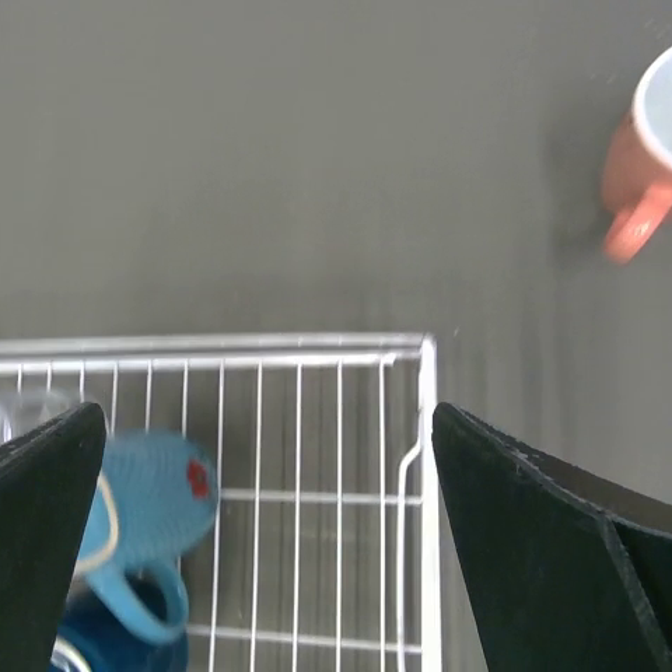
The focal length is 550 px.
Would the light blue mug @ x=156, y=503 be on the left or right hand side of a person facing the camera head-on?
right
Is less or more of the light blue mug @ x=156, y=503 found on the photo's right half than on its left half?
less
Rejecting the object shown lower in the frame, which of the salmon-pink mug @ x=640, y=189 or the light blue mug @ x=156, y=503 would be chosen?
the salmon-pink mug
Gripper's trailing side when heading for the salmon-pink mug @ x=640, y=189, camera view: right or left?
left
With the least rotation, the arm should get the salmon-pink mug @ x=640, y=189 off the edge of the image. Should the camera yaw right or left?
left
